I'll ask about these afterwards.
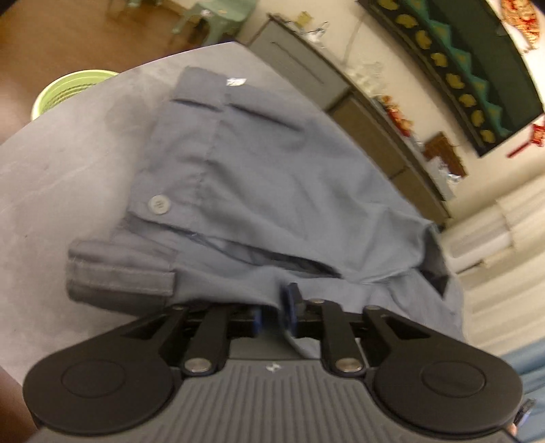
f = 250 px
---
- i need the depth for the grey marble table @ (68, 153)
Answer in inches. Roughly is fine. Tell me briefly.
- The range from the camera to the grey marble table @ (68, 153) is 6 inches.
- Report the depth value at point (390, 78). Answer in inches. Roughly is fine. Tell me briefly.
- Point (390, 78) lies at roughly 55 inches from the camera.
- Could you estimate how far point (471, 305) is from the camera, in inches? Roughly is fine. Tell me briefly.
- The distance between the lens and point (471, 305) is 63 inches.
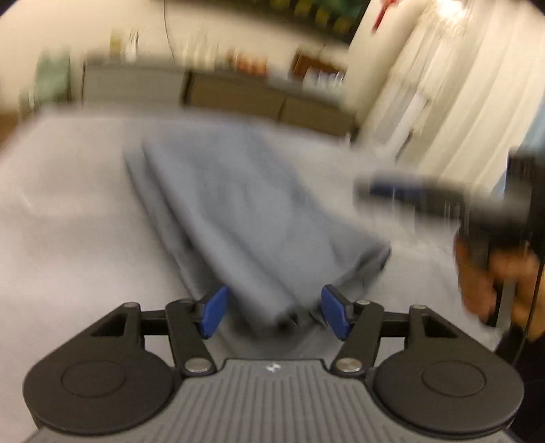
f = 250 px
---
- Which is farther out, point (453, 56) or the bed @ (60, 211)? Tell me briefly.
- When point (453, 56) and the bed @ (60, 211) are compared by camera distance, the farther is point (453, 56).
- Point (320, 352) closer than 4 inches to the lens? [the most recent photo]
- no
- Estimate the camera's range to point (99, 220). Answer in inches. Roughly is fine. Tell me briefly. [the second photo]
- The distance between the lens and point (99, 220) is 9 inches.
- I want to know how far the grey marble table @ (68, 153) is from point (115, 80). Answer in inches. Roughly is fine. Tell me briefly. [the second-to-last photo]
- Going straight from the grey marble table @ (68, 153) to point (115, 80) covers 5 inches.
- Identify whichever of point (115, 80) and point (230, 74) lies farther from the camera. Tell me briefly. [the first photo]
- When point (115, 80) and point (230, 74) are compared by camera distance, the farther is point (230, 74).
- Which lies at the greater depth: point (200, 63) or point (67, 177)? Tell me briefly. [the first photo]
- Between point (200, 63) and point (67, 177), the object deeper in the scene is point (200, 63).
